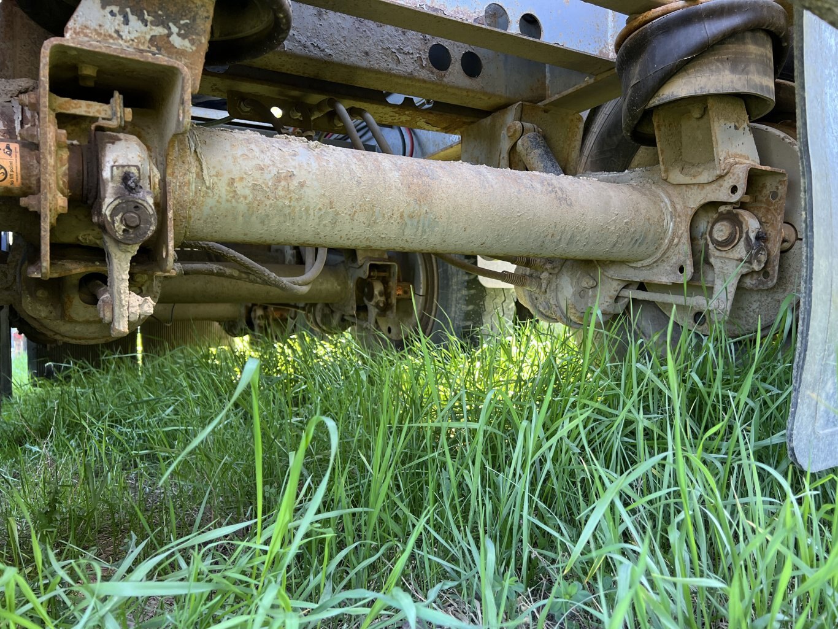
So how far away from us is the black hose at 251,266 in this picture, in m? 1.539 m
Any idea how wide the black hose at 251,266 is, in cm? 2.3 cm
